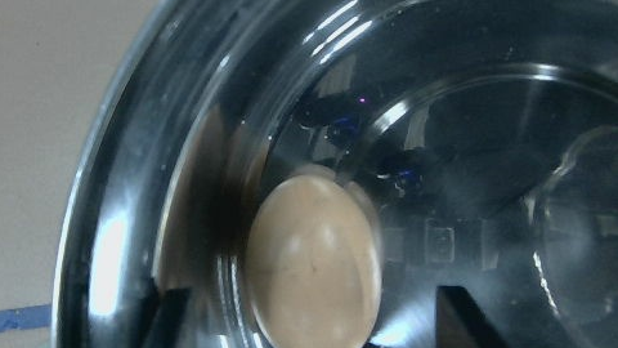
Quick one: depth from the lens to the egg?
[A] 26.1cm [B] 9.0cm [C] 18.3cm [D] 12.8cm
C
